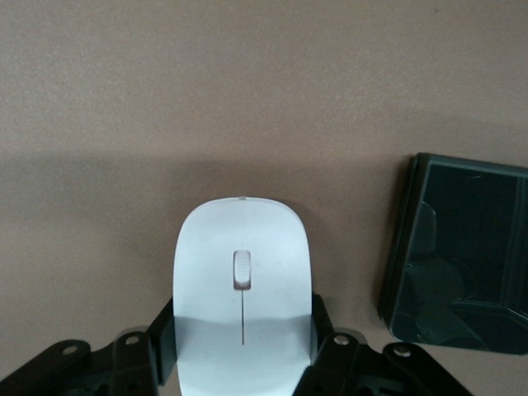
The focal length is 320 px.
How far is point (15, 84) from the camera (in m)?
0.14
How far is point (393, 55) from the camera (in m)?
0.14
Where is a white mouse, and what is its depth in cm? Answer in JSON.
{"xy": [242, 284], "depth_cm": 12.8}
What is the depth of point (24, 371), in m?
0.10
